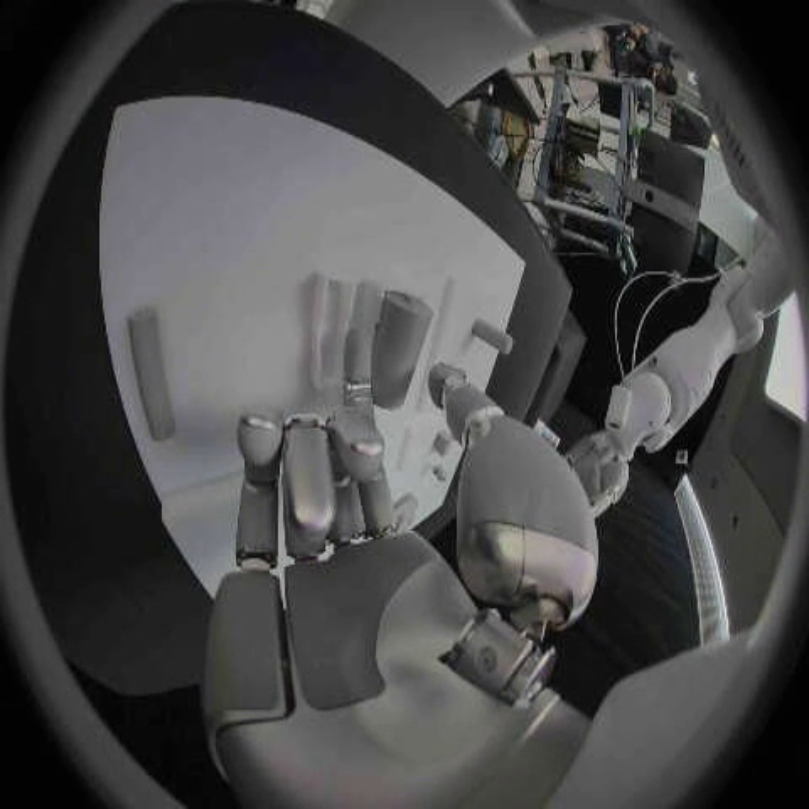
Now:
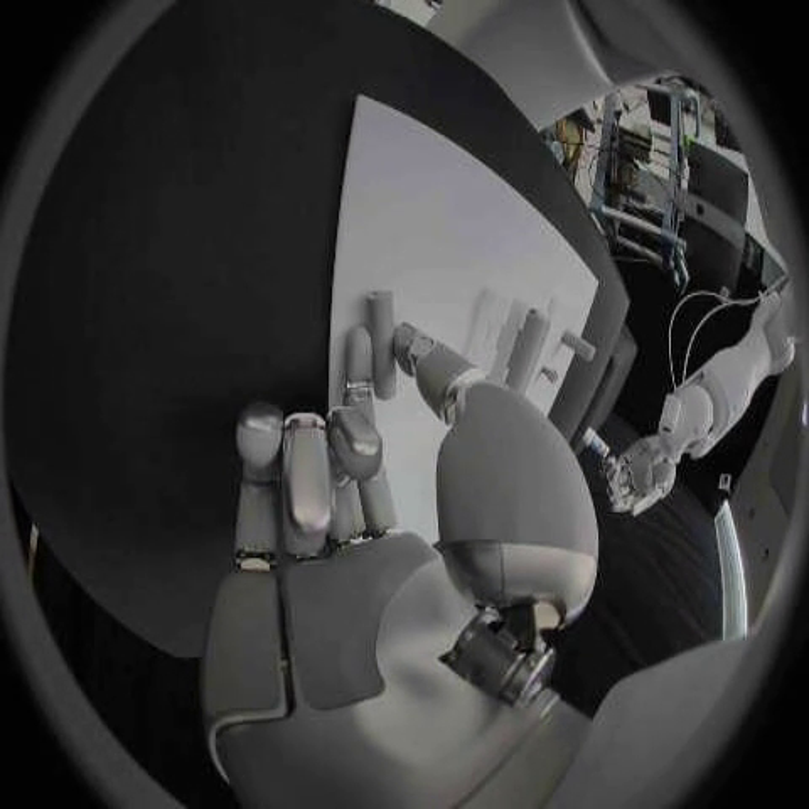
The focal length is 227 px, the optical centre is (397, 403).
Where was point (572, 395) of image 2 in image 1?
[506, 392]
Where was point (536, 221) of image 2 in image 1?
[404, 180]
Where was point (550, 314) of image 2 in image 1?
[445, 300]
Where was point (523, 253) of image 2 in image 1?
[382, 223]
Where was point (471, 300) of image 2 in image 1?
[294, 296]
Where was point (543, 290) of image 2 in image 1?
[430, 271]
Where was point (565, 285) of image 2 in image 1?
[469, 264]
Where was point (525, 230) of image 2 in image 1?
[381, 192]
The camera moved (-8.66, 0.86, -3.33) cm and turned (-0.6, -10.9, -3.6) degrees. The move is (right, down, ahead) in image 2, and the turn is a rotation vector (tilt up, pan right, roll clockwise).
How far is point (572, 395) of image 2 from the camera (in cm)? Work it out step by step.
Match in image 1: (506, 392)
Lens distortion: too large to triangulate
Estimated depth ≈ 42.0 cm
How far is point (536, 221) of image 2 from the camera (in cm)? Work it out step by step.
Match in image 1: (404, 180)
Lens distortion: too large to triangulate
Estimated depth ≈ 15.2 cm
